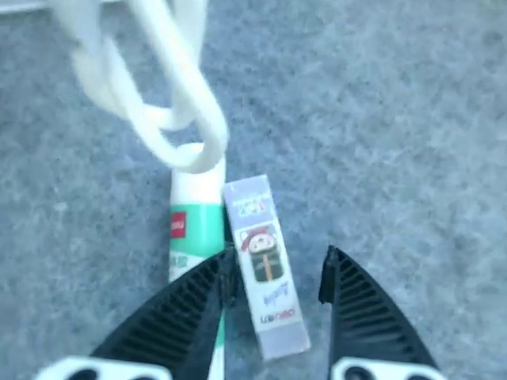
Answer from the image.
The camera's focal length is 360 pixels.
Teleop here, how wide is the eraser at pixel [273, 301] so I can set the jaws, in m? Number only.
0.017

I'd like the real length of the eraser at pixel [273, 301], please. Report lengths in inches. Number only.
2.5

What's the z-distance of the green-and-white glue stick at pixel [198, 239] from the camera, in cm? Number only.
13.4

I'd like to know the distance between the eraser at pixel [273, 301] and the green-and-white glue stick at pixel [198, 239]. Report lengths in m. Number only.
0.036

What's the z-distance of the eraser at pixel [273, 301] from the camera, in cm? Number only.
12.5

